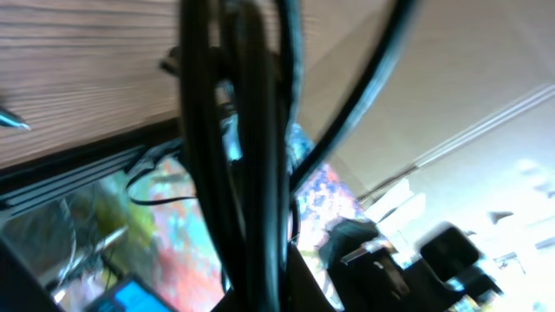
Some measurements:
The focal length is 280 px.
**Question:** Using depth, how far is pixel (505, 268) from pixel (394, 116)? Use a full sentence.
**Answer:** Pixel (505, 268) and pixel (394, 116) are 60.6cm apart.

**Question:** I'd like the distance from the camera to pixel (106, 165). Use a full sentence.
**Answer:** From where the picture was taken, pixel (106, 165) is about 28.5cm away.

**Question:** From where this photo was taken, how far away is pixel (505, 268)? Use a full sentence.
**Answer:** The distance from the camera to pixel (505, 268) comes out to 88.6cm.

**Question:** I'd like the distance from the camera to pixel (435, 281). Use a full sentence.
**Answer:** From the lens, pixel (435, 281) is about 24.6cm away.

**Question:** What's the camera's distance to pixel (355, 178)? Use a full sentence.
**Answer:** The range from the camera to pixel (355, 178) is 95.3cm.

